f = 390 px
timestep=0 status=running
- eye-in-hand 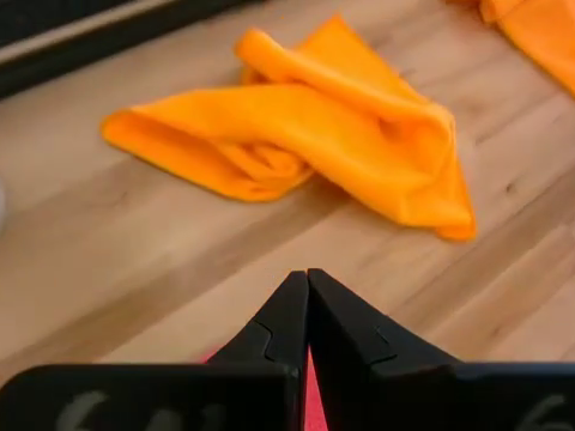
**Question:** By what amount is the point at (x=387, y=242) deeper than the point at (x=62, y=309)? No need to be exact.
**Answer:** Close to 75 millimetres.

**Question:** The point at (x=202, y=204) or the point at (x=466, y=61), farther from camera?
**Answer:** The point at (x=466, y=61) is deeper.

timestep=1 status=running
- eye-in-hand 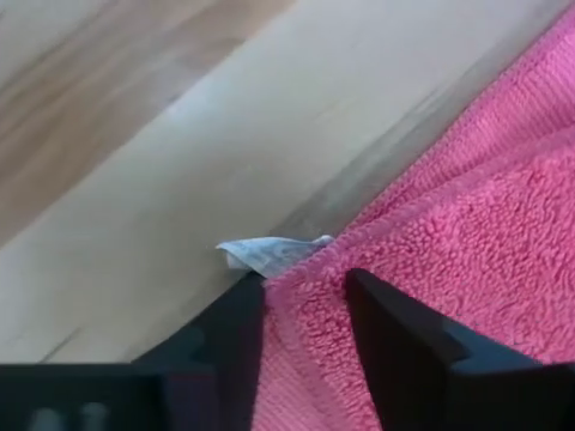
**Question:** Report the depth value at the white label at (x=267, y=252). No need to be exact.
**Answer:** Estimated at 106 millimetres.

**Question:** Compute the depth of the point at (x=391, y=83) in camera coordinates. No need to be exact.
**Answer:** 111 millimetres, roughly.

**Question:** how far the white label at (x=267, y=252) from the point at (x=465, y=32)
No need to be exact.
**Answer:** Somewhere around 85 millimetres.

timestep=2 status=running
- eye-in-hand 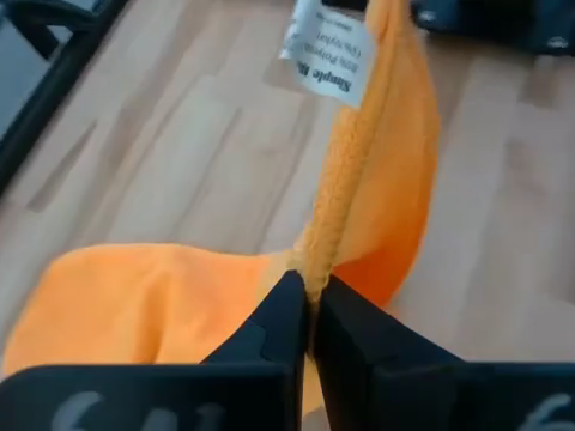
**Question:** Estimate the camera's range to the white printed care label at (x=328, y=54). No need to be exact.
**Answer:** Roughly 97 millimetres from the viewpoint.

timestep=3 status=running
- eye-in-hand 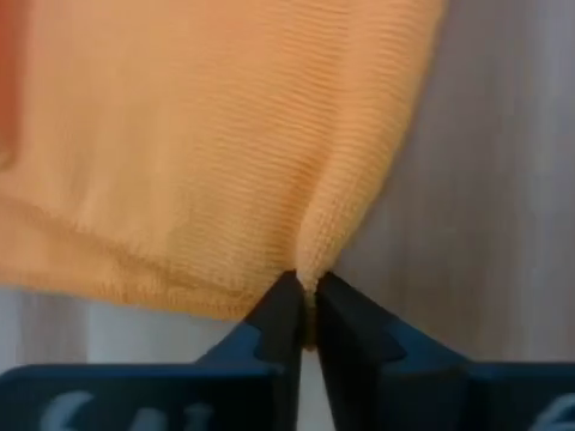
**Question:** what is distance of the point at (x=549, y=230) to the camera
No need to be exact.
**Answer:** The camera is 99 millimetres from the point at (x=549, y=230).

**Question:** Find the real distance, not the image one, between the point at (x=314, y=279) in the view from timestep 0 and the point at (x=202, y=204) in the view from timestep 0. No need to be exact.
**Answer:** Around 237 millimetres.

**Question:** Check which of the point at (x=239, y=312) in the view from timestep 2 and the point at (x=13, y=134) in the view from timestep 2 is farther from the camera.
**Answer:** The point at (x=13, y=134) in the view from timestep 2 is the more distant one.

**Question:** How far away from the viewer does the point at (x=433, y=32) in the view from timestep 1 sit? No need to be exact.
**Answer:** 112 millimetres from the camera.

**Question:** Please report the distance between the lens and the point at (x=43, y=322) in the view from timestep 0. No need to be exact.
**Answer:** 270 millimetres, roughly.

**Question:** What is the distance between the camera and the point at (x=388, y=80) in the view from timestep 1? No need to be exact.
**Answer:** That's 111 millimetres.

